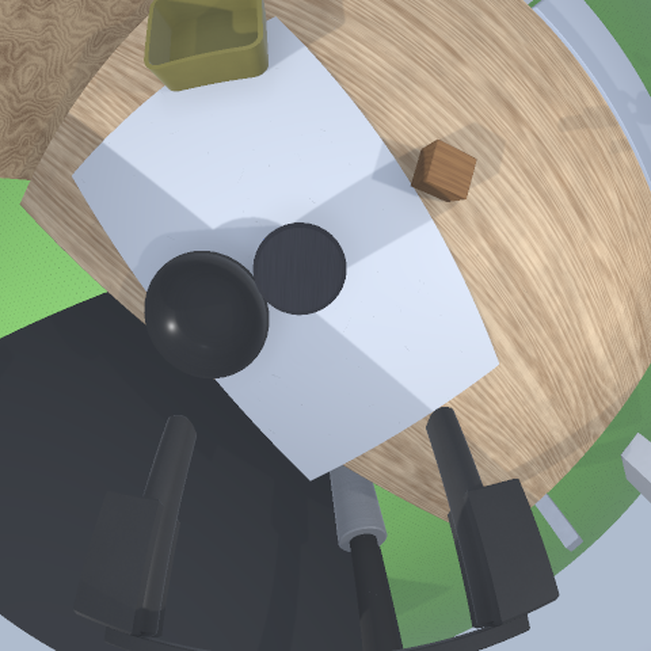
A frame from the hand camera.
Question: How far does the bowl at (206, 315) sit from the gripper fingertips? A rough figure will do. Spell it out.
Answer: two hundred seventy-three millimetres

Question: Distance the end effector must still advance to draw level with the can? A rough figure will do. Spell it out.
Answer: one hundred forty-eight millimetres

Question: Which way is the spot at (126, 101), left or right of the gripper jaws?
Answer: left

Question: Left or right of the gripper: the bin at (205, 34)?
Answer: left

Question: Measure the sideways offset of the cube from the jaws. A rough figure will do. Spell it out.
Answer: one hundred forty-one millimetres to the right

